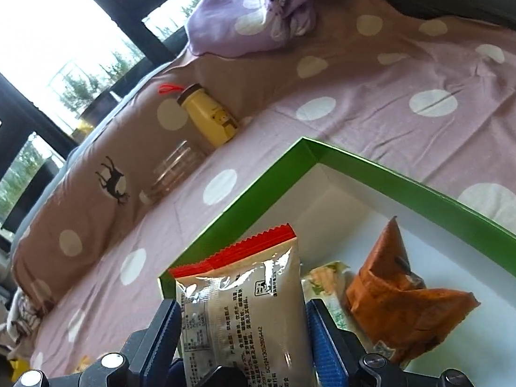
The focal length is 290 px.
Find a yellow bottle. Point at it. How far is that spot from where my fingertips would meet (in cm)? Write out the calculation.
Where the fingertips would meet: pixel (243, 310), depth ≈ 12.9 cm
Yellow bottle: pixel (216, 124), depth ≈ 52.6 cm
Ahead = object depth - fingertip depth = 52.6 - 12.9 = 39.7 cm
Right of the fingertips ≈ -4.9 cm
Down from the fingertips ≈ -23.9 cm
Distance = √(ahead² + right² + down²) = √(39.7² + (-4.9)² + (-23.9)²) = 46.6 cm
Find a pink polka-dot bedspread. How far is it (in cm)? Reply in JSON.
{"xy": [477, 126], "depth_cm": 22.3}
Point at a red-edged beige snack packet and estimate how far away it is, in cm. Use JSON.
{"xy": [242, 297], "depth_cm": 11.5}
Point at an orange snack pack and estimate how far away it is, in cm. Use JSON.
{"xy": [406, 319], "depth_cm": 13.2}
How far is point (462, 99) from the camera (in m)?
0.255
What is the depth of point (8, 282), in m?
1.081
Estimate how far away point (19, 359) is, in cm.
62.0
